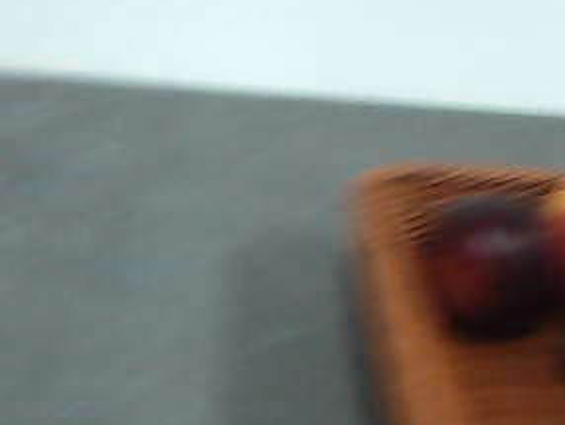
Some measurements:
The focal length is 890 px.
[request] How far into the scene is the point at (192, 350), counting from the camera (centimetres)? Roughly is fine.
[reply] 40cm
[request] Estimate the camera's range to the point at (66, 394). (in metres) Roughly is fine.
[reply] 0.37m
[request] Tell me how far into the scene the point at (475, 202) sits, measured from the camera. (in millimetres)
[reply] 396mm
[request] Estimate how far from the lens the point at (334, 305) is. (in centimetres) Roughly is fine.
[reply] 44cm
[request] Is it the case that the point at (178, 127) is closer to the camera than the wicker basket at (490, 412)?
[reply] no
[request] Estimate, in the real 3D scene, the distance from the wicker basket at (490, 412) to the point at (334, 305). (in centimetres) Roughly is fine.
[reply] 12cm
